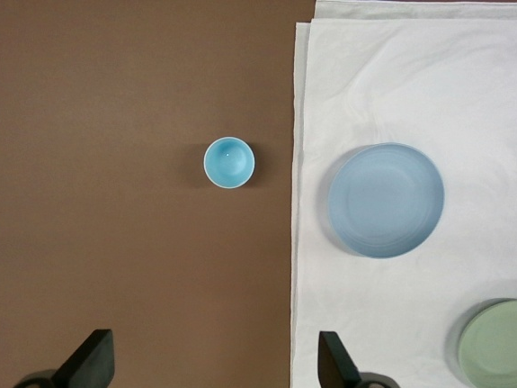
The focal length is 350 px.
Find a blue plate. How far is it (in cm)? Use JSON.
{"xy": [387, 199], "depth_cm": 60.1}
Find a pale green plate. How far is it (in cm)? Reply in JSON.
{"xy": [492, 347], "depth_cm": 65.2}
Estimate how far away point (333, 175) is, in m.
0.602
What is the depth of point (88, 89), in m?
0.584
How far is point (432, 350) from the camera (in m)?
0.661
